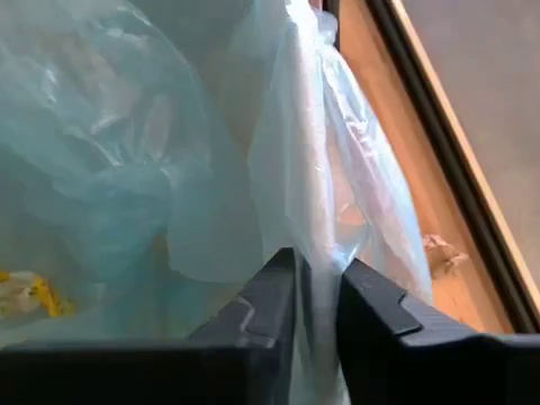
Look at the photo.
Depth to the spot at <59, 379>, please. Answer: 0.034 m
Depth to the spot at <333, 294>, please. Answer: 0.088 m
Depth to the spot at <349, 360>, please. Answer: 0.082 m
